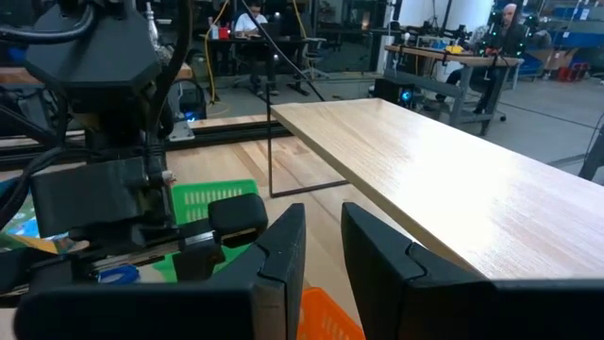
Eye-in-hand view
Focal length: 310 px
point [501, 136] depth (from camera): 3.2 metres
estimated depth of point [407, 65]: 3.5 metres
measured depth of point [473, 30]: 3.0 metres
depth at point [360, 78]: 4.4 metres
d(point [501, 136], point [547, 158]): 0.5 metres
